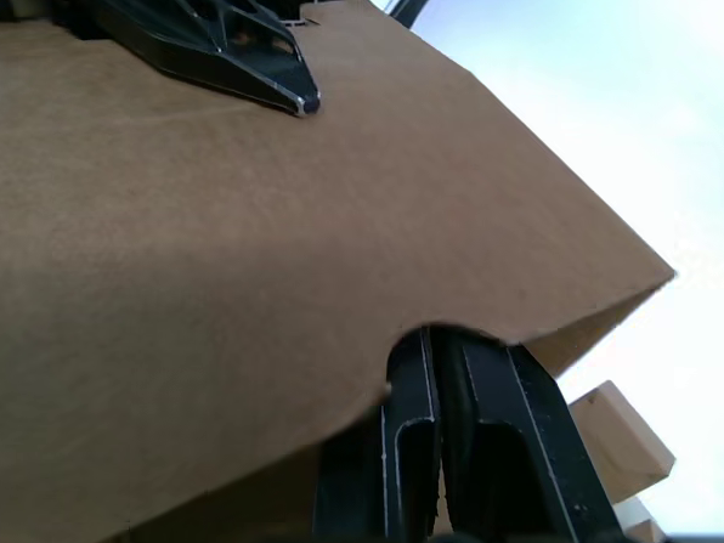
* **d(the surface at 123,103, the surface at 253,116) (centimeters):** 2.7
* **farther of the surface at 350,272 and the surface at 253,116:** surface at 253,116
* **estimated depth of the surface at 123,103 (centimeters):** 9.8
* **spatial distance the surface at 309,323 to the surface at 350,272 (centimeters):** 1.2
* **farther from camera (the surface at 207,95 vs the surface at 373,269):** surface at 207,95
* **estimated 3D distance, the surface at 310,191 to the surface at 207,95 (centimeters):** 3.9
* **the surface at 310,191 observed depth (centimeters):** 8.8
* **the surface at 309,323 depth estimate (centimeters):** 6.8
